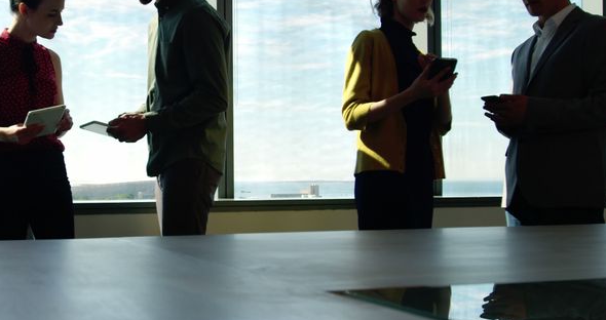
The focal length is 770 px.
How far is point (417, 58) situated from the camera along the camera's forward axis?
7.97 feet

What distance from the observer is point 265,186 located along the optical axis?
425 centimetres

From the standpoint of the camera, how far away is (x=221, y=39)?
2.33 metres

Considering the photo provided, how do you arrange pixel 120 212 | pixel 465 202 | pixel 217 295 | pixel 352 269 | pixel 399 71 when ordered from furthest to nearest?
pixel 465 202
pixel 120 212
pixel 399 71
pixel 352 269
pixel 217 295

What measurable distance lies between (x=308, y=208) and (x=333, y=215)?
151mm

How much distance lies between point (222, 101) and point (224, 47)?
21 cm

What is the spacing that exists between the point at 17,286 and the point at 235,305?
200 millimetres

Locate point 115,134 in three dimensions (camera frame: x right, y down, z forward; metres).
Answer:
(-0.59, -0.08, 2.38)

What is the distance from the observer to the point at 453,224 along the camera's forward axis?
466 centimetres

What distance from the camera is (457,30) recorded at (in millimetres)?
4875

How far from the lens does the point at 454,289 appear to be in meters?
0.58

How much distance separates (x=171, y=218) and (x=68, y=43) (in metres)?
2.00

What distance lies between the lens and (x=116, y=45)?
3975 millimetres

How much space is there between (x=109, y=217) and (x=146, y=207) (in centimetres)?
20

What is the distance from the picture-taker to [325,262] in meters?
0.79

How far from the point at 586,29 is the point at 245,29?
2366 mm

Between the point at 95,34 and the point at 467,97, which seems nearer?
the point at 95,34

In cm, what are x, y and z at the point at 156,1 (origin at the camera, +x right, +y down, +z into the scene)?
(-46, -50, 240)

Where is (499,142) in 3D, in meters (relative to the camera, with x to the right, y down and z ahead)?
(1.19, -0.11, 4.90)

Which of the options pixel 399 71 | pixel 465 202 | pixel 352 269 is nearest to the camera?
pixel 352 269

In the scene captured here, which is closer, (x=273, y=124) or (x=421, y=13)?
(x=421, y=13)

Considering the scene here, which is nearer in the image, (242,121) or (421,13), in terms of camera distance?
(421,13)

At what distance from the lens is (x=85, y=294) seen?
0.53 metres
